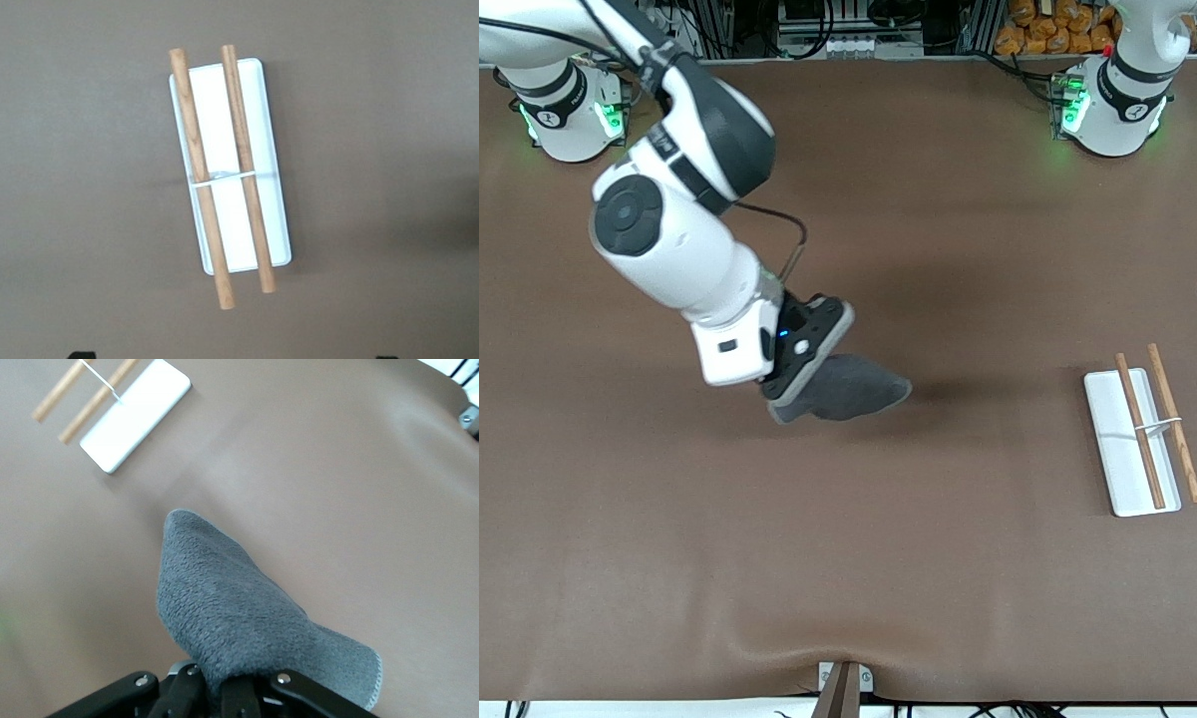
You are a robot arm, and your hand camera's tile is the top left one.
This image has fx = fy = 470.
1. How far apart are the spot at 415,178 and the spot at 431,351 in real space, point to point? I need it in m. Roughly is fine.
0.22
2. Distance of the spot at 215,354 relative to the spot at 252,325? I need it in m. Roughly is fine.
0.06
3. What is the depth value of the spot at 431,351? I need it in m. Roughly is fine.
0.55
4. The spot at 215,354 is how far from the camera? I need it in m. Roughly is fine.
0.58
